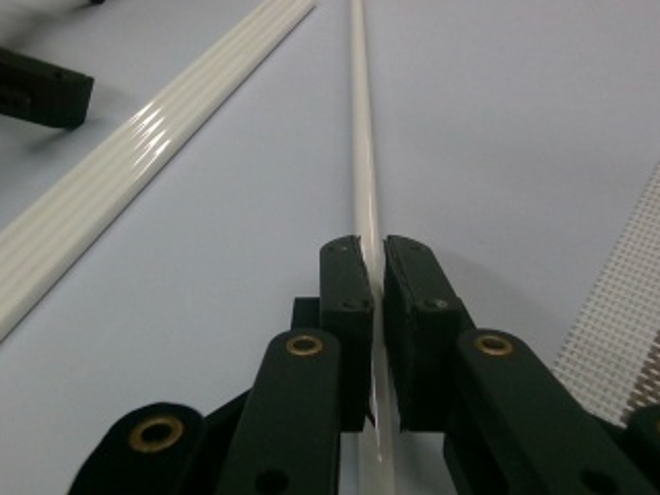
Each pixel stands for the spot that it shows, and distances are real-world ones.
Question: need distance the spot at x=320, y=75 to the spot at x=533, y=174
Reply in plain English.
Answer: It's about 83mm.

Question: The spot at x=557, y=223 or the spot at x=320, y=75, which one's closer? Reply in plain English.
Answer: It looks like the spot at x=557, y=223 is nearer.

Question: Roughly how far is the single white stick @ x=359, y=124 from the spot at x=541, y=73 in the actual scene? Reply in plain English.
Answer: Roughly 59mm in a straight line.

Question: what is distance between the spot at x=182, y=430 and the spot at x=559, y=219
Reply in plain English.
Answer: My estimate is 101mm.

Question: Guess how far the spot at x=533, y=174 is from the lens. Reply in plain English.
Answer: Maybe 122mm.

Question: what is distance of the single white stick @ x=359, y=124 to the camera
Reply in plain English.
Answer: Somewhere near 144mm.

